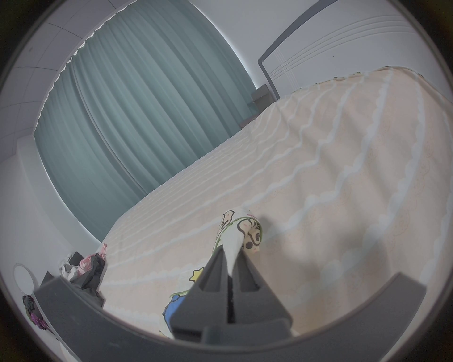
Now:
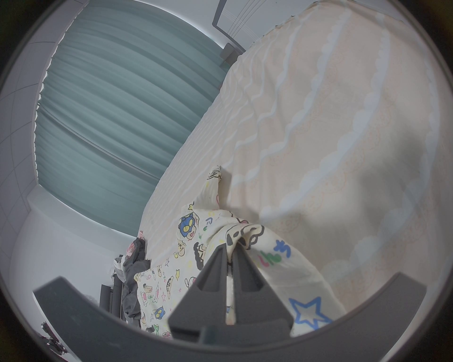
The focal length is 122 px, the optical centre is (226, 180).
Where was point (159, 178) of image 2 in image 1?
[147, 193]
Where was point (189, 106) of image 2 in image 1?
[206, 132]
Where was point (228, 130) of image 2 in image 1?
[273, 170]
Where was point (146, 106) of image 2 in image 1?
[164, 115]
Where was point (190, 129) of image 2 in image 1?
[198, 154]
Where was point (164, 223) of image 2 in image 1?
[136, 263]
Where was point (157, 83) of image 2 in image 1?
[183, 97]
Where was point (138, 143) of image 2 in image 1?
[141, 148]
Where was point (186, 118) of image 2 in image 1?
[198, 143]
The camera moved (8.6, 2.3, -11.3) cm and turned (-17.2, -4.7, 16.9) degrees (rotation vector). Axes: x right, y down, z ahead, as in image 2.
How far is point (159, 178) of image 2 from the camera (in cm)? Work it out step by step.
Same point in image 1: (147, 193)
Lens distortion: too large to triangulate
Estimated depth ≈ 151.6 cm
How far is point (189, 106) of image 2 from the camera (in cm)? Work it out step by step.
Same point in image 1: (206, 132)
Lens distortion: too large to triangulate
Estimated depth ≈ 115.1 cm
